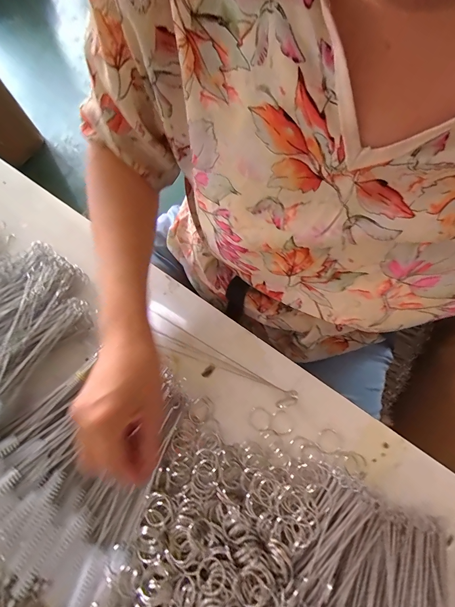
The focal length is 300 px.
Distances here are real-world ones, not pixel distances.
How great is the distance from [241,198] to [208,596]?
325 mm

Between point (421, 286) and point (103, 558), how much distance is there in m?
0.36

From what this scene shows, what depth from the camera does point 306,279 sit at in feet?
0.80

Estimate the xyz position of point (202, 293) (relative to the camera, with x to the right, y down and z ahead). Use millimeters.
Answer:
(-35, -14, 414)

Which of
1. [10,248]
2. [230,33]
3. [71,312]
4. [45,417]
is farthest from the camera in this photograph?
[10,248]

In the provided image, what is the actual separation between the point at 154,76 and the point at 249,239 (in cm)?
13.0

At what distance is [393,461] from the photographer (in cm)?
31.2

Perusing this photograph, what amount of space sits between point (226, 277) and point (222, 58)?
205 millimetres

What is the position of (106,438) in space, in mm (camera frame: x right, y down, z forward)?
(-90, 100, 219)

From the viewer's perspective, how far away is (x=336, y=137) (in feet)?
0.52

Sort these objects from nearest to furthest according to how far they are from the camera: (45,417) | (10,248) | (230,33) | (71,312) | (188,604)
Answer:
(230,33), (188,604), (45,417), (71,312), (10,248)

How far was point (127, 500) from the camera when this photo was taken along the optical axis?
29.1 cm

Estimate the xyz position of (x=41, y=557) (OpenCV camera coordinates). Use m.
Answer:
(-0.163, 0.222, 0.258)

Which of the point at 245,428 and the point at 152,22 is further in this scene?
the point at 245,428

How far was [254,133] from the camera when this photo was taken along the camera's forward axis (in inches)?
7.20

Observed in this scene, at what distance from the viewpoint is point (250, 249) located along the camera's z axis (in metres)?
0.24

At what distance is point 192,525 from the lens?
0.894ft

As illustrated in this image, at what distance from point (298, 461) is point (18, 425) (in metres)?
0.29

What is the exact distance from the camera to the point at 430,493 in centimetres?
29.8

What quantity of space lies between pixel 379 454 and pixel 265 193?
297 mm

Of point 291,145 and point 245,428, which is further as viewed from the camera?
point 245,428

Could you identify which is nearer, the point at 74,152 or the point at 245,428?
the point at 245,428

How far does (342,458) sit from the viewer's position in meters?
0.31
